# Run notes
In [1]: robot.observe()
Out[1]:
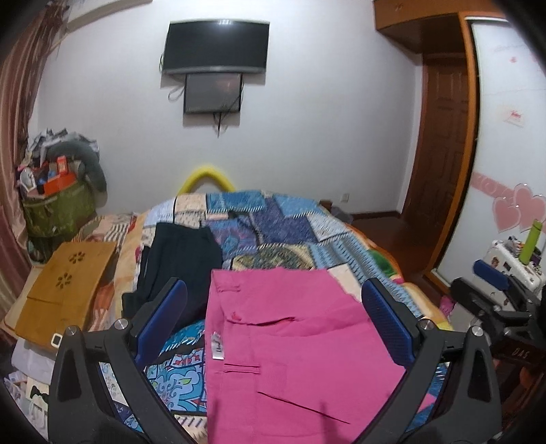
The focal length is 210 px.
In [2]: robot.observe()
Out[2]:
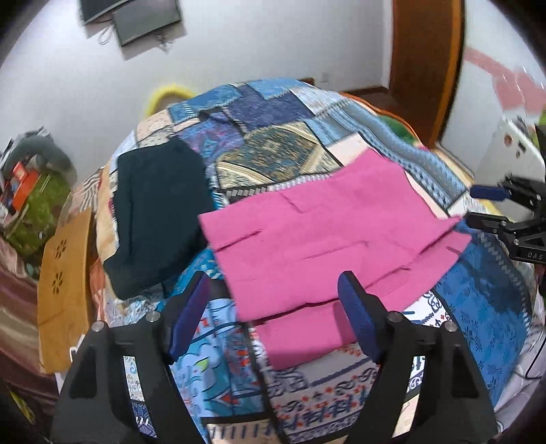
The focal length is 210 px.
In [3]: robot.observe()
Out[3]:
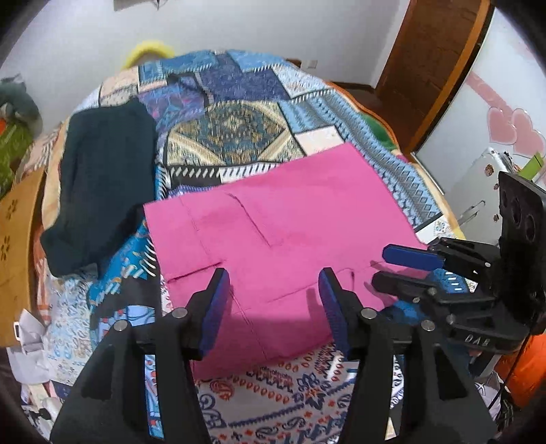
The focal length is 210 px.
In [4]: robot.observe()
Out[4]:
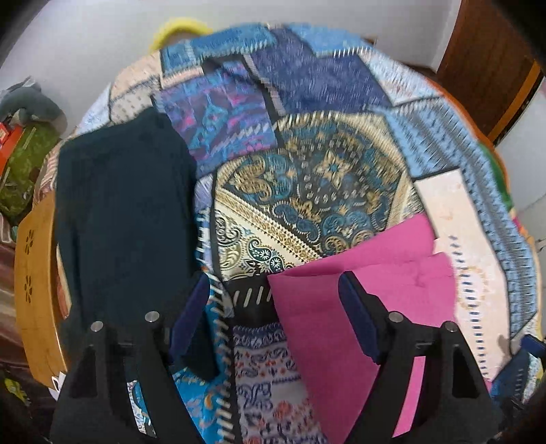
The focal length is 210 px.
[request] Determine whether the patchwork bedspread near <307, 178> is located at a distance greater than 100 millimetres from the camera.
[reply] Yep
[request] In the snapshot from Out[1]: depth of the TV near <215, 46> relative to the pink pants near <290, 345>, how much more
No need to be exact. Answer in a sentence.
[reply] The range offset of the TV near <215, 46> beyond the pink pants near <290, 345> is 751 millimetres.
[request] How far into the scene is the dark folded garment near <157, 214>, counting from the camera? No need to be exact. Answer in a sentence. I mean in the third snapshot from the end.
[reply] The estimated depth of the dark folded garment near <157, 214> from the camera is 338 millimetres.
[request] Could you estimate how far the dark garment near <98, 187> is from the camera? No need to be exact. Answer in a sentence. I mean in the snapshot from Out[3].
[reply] The dark garment near <98, 187> is at a depth of 239 millimetres.
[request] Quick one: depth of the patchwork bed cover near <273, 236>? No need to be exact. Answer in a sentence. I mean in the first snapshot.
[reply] By my estimate, the patchwork bed cover near <273, 236> is 748 millimetres from the camera.
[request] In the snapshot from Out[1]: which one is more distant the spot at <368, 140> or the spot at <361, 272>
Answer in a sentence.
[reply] Checking the spot at <368, 140> against the spot at <361, 272>, the farther from the camera turns out to be the spot at <368, 140>.
